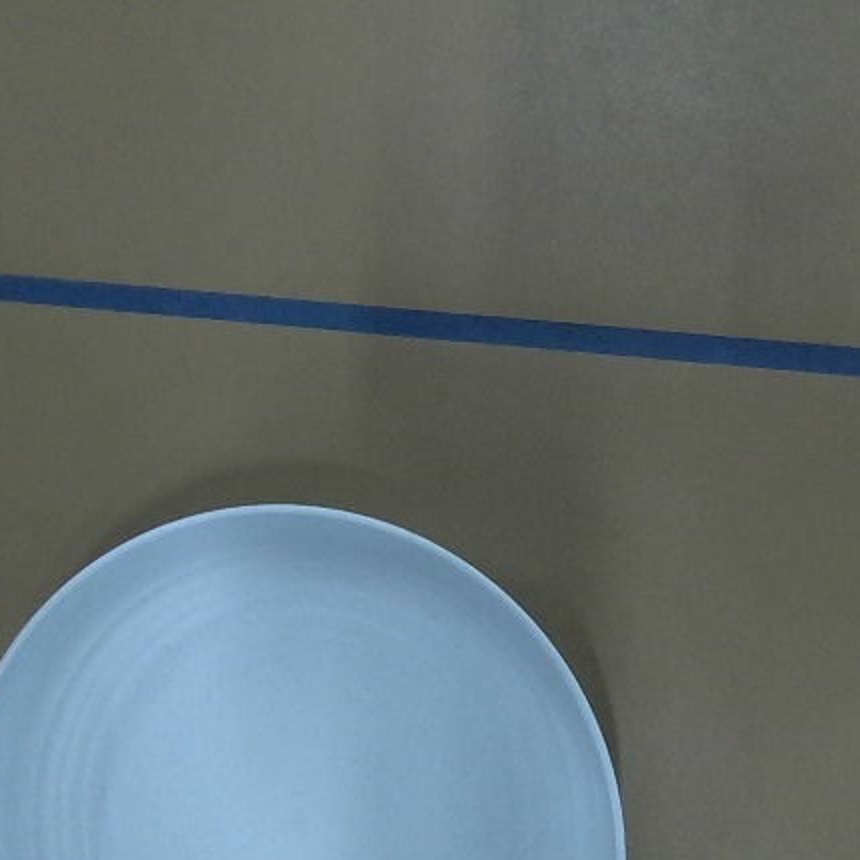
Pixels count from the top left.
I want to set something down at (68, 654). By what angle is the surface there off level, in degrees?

30

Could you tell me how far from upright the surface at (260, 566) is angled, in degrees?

59

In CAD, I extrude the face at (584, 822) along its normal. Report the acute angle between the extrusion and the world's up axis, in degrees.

37

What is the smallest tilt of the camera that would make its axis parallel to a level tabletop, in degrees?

80

